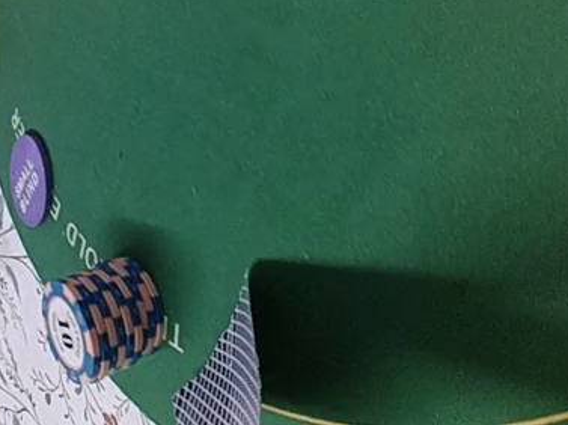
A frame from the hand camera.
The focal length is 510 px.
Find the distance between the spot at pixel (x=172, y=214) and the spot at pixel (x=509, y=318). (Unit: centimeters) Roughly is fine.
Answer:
roughly 11 centimeters
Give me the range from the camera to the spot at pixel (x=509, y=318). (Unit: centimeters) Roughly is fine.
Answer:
Estimated at 10 centimeters.
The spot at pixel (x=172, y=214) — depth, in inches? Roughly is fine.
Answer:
About 7 inches.
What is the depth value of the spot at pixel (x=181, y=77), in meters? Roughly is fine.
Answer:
The spot at pixel (x=181, y=77) sits about 0.16 meters away.
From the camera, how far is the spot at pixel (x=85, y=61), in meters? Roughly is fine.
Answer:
Looks like 0.19 meters.
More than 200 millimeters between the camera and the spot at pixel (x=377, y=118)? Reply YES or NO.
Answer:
NO
